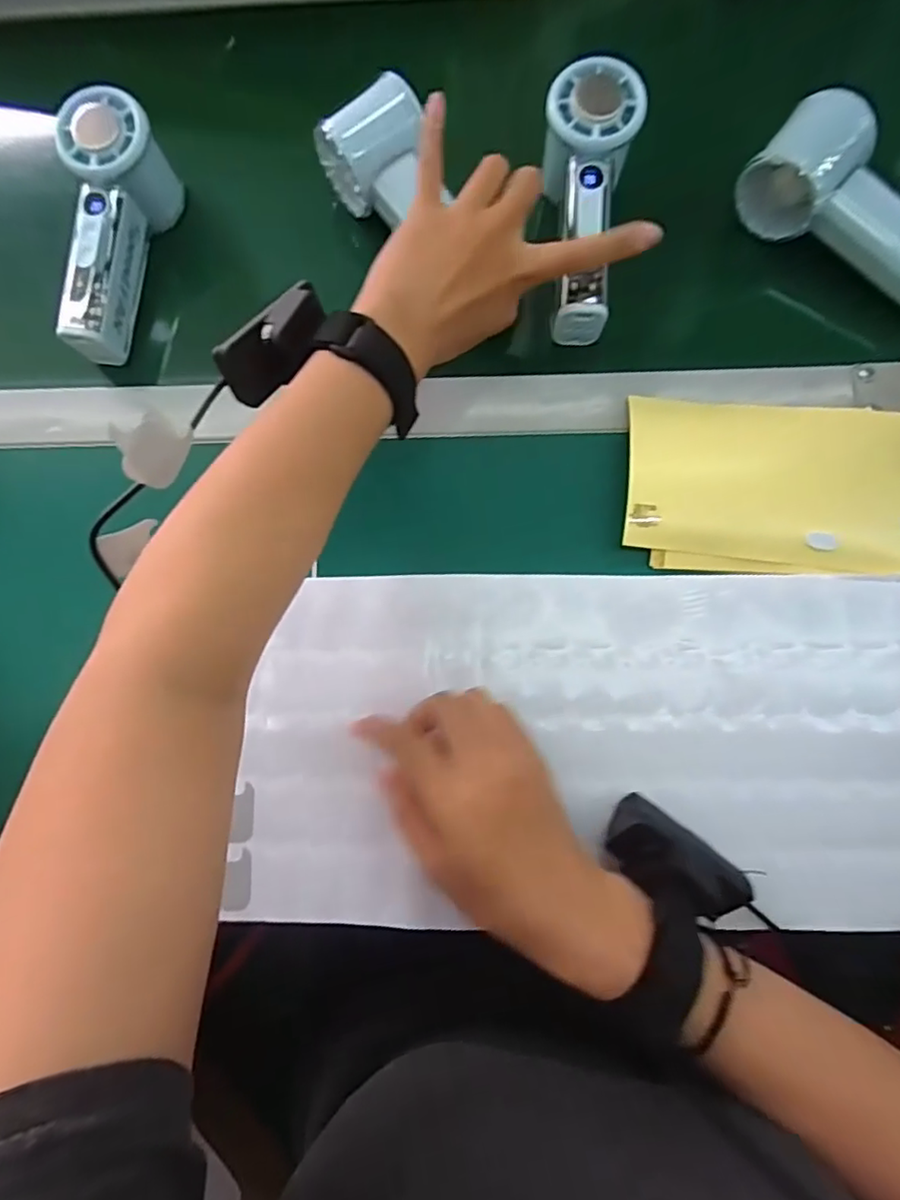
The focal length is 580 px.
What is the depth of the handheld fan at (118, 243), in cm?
38.2
